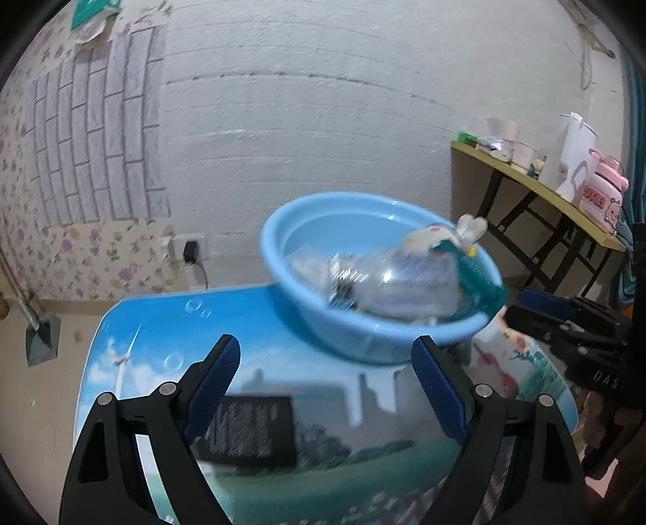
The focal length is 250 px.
The depth of the spot at (286, 349) is 238 mm.
The depth of the spot at (363, 319) is 153 mm.
The depth of the spot at (190, 192) is 617 mm.
The depth of the spot at (196, 445) is 128 mm.
The depth of the spot at (196, 264) is 771 mm.
The depth of the spot at (515, 376) is 221 mm.
The distance from the camera to the spot at (340, 278) is 144 mm.
